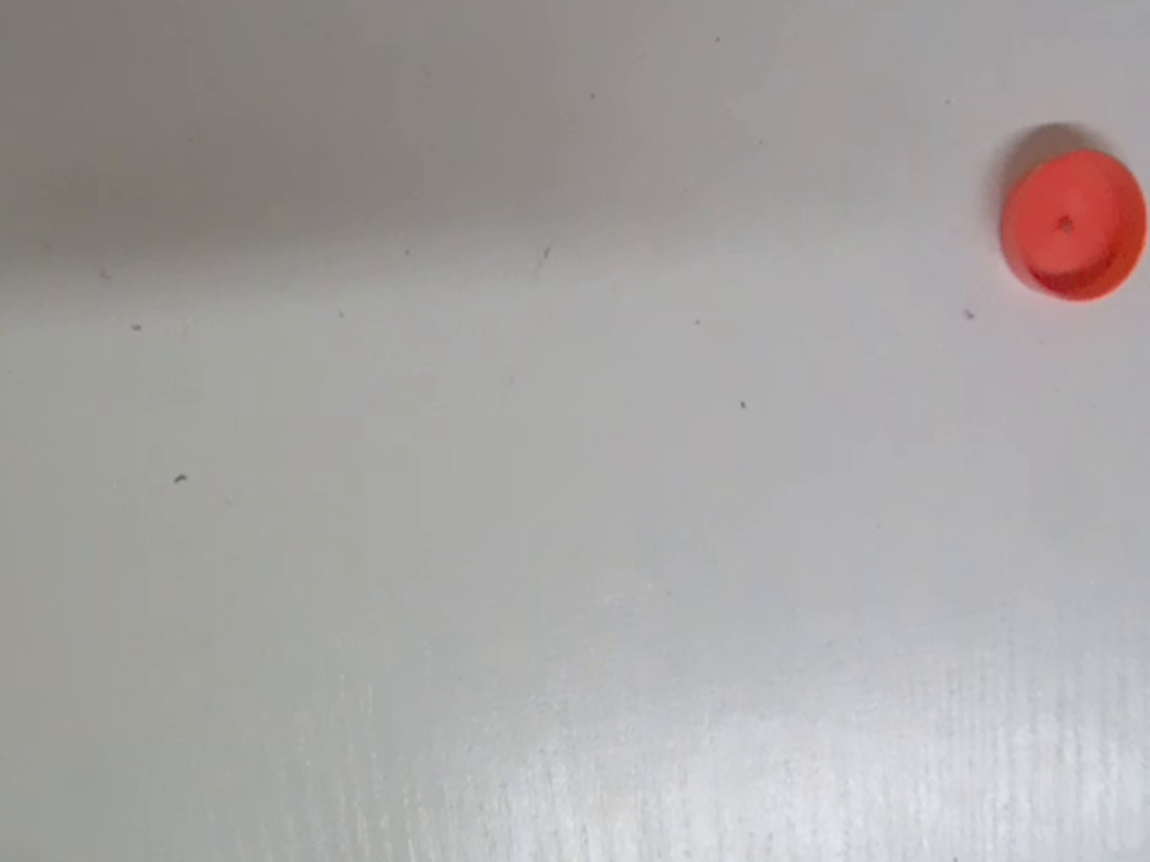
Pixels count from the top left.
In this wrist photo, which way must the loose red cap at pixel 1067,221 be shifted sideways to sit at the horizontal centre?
left

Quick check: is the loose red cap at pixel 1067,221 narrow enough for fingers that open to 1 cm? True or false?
false

